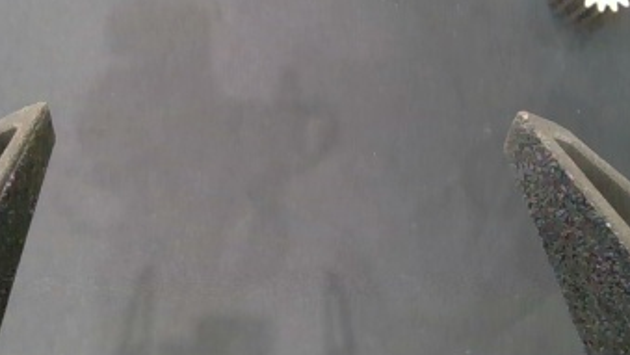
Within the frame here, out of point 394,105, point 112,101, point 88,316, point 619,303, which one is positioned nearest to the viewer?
point 619,303

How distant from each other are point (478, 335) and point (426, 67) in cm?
16.1

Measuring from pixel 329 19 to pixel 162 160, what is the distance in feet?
0.45

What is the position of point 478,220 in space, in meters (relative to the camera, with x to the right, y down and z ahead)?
(0.094, 0.024, 0.373)

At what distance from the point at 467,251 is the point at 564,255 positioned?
0.855 ft

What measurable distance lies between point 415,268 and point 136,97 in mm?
192

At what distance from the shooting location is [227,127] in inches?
14.09

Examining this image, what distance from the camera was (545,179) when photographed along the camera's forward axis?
4.66 inches

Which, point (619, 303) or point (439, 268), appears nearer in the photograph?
point (619, 303)

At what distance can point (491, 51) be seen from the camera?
1.290 ft

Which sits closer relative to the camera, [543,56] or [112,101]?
[112,101]

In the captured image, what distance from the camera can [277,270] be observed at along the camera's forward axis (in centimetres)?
34.9

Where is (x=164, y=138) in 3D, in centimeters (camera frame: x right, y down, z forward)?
(-9.0, -2.3, 35.1)

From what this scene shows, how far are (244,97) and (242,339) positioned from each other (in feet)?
0.46

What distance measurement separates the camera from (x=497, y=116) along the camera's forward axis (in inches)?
15.21

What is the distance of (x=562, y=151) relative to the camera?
0.12 meters

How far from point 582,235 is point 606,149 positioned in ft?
1.04

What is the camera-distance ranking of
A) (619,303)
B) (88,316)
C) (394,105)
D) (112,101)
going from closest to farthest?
(619,303), (88,316), (112,101), (394,105)

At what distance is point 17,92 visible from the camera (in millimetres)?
340

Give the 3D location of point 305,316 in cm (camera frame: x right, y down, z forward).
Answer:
(-0.6, 7.8, 34.7)

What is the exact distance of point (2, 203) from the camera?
0.09 m

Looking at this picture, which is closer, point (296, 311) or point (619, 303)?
point (619, 303)

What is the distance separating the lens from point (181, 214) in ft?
1.13
